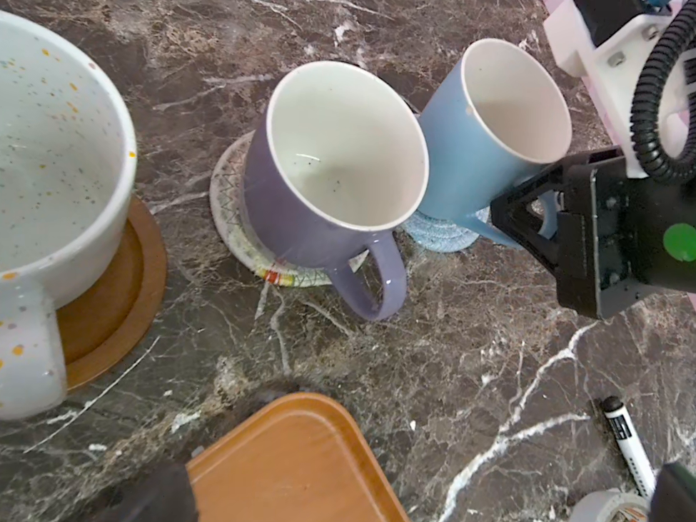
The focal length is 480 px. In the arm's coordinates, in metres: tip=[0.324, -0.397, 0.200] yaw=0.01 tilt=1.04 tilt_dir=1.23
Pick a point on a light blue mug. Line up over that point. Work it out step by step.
Light blue mug: at (492, 137)
Going straight down, the gripper lands at: (220, 490)
Error right in the picture ≈ 0.093 m
Error up in the picture ≈ 0.158 m
Picture right, in the arm's axes = (cos(yaw), sin(yaw)) = (cos(0.01), sin(0.01)) = (1.000, 0.010)
Picture up, in the arm's axes = (-sin(yaw), cos(yaw)) = (-0.010, 1.000)
Move = error right · picture right + error up · picture up = 0.093 · (1.000, 0.010) + 0.158 · (-0.010, 1.000) = (0.091, 0.159) m
Target = tip + move = (0.324, -0.397) + (0.091, 0.159) = (0.415, -0.238) m
Length of the move = √(0.091² + 0.159²) = 0.183 m
Lined up before moving (within 0.02 m)? 0.183 ≥ 0.02, so no
